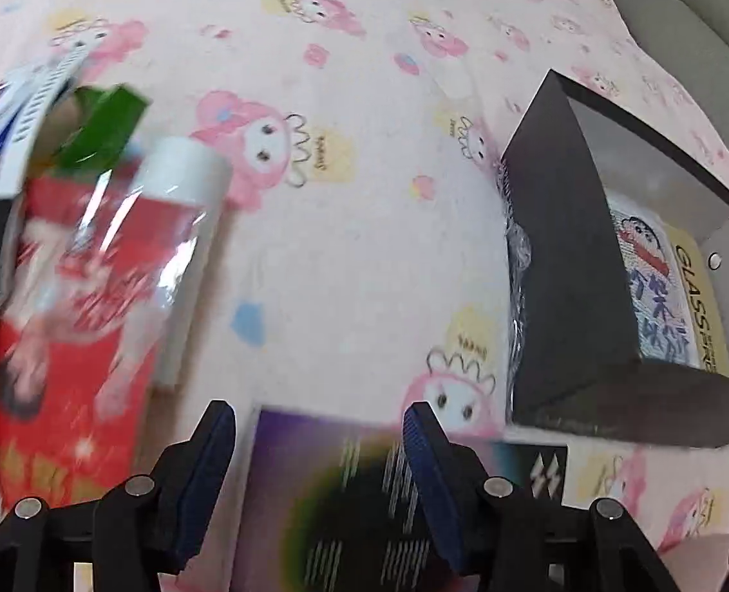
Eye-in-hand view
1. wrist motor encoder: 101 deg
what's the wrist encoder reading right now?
The wrist encoder reads 101 degrees.
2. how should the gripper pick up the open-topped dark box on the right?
Grip one of its side walls gently and keep it level so the packs inside don't spill.
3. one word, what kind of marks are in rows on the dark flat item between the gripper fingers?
Lines
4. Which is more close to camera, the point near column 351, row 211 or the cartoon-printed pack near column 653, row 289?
the point near column 351, row 211
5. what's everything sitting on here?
A pale pink cartoon-print cloth
